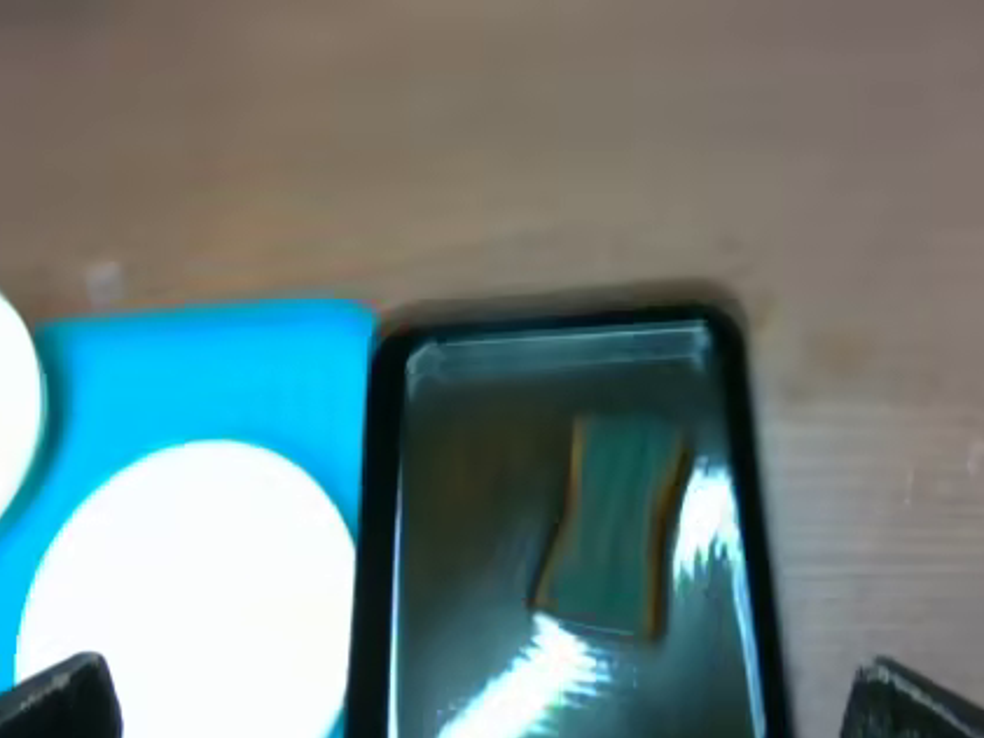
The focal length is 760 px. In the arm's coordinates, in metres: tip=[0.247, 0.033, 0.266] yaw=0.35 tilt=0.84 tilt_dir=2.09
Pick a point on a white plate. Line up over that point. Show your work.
White plate: pixel (195, 575)
Where the gripper would land: (585, 727)
Offset right in the image ≈ -0.200 m
Offset up in the image ≈ 0.072 m
Image right, in the arm's axes = (cos(yaw), sin(yaw)) = (cos(0.35), sin(0.35)) = (0.939, 0.343)
Image up, in the arm's axes = (-sin(yaw), cos(yaw)) = (-0.343, 0.939)
Move = offset right · image right + offset up · image up = -0.200 · (0.939, 0.343) + 0.072 · (-0.343, 0.939) = (-0.212, -0.001) m
New position = tip + move = (0.247, 0.033) + (-0.212, -0.001) = (0.035, 0.032) m
Length of the move = √((-0.212)² + (-0.001)²) = 0.212 m
Lined up already (within 0.02 m)? 0.212 ≥ 0.02, so no
